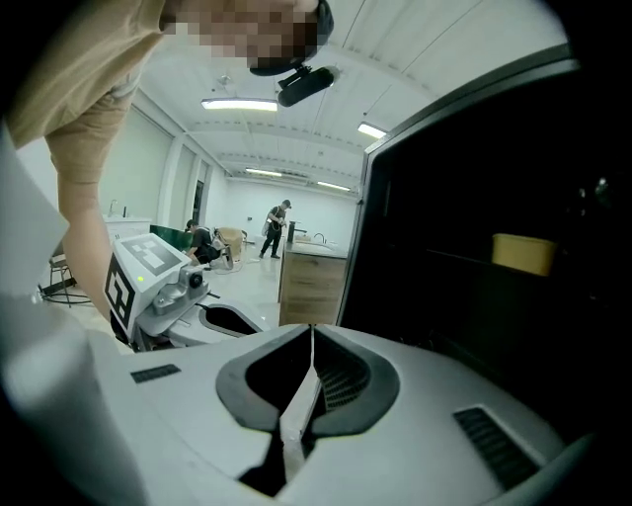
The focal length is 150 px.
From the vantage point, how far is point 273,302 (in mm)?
1776

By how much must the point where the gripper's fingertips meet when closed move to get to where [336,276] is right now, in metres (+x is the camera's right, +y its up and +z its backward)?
(0.128, -0.120, -0.869)

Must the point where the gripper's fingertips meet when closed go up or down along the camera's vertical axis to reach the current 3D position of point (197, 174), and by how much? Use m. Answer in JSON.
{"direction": "up", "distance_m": 2.602}

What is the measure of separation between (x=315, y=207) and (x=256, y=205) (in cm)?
206.2

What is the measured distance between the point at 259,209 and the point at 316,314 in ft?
15.506

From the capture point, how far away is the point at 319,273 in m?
0.949

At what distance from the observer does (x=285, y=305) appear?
0.938m

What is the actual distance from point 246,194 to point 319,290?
5.121 m

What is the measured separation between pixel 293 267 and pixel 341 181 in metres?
4.427

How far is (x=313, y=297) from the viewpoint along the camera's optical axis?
3.166ft

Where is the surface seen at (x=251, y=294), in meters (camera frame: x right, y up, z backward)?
(-0.929, -0.610, -1.922)

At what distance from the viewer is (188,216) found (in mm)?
3954

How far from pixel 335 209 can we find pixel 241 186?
3.464m

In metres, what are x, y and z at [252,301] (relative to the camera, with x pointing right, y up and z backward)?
(-0.821, -0.646, -1.712)

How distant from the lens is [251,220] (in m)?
4.840

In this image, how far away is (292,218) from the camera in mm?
4833

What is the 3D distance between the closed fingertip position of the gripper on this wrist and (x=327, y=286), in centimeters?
88.9

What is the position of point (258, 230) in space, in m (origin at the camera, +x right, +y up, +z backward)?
(-2.053, 0.667, -4.864)

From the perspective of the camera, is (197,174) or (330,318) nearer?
(330,318)

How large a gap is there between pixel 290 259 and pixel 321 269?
205 mm

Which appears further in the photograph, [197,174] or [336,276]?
[197,174]

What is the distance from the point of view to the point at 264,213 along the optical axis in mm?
4836

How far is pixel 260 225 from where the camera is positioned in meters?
4.854
